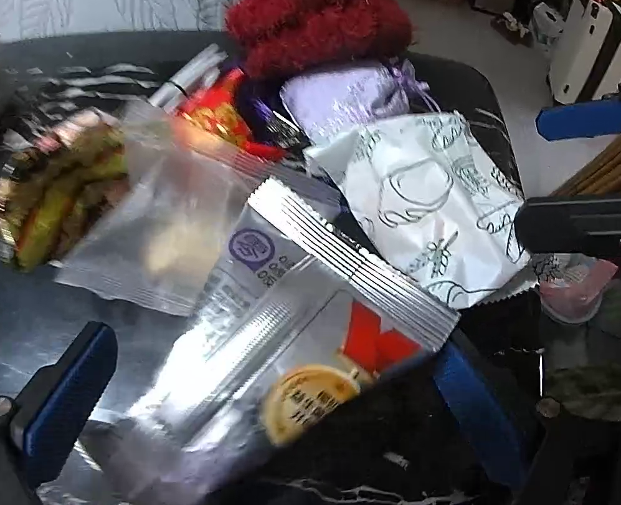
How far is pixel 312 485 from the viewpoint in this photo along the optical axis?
11.2 centimetres

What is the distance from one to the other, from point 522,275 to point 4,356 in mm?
209

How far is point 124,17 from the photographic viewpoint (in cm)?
33.2

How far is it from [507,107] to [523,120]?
88mm

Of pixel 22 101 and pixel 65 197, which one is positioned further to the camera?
pixel 22 101

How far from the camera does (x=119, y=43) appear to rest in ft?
0.779

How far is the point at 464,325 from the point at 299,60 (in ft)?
0.443

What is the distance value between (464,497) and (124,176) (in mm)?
182

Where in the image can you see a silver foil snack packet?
(271,355)

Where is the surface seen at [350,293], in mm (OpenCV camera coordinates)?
(10, 10, 95)

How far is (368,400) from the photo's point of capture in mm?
129

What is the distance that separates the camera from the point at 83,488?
0.101 metres

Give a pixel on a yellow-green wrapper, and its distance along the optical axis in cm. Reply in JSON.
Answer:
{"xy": [53, 199], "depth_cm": 11.5}

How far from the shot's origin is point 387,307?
0.094 m

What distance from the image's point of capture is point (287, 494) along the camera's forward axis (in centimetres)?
11.0

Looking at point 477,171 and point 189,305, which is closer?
point 189,305

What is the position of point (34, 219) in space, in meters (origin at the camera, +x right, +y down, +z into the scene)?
(-0.094, -0.009, 0.106)

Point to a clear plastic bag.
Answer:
(159, 217)

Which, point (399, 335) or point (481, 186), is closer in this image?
point (399, 335)

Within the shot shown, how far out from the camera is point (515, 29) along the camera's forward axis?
66.03 inches
